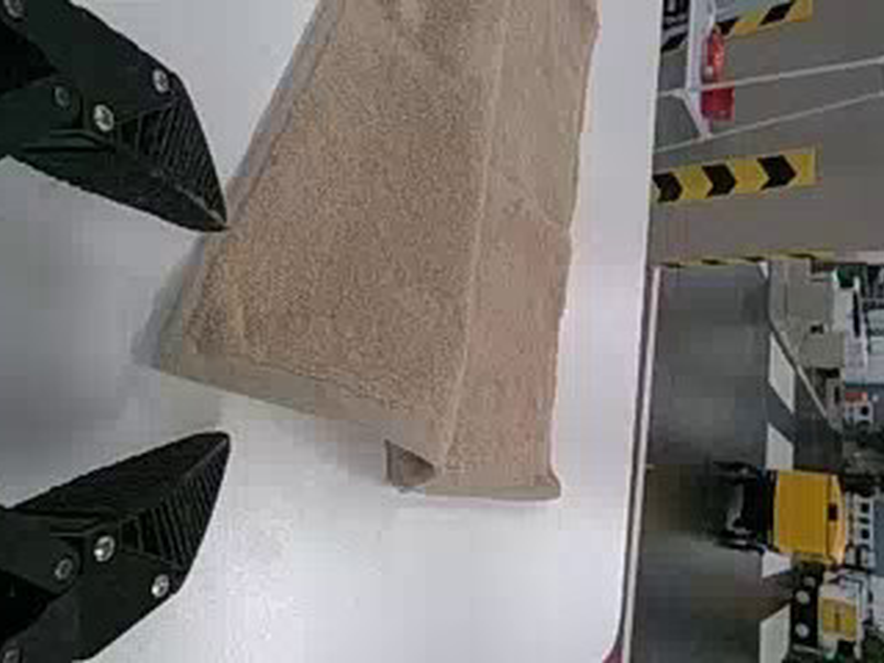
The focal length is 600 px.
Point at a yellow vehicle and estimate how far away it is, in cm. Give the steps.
Pixel: (788, 506)
Edge pixels: (775, 550), (786, 470)
Span in the image = sqrt((786 - 775)^2 + (550 - 470)^2) = 81 px
Actual span ≈ 54.5 cm
Distance = focal length * actual span / span in the image = 600 * 54.5 / 81 = 403.7 cm
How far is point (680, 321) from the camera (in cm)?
361.5
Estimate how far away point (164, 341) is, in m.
0.214
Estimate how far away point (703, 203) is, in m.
2.349
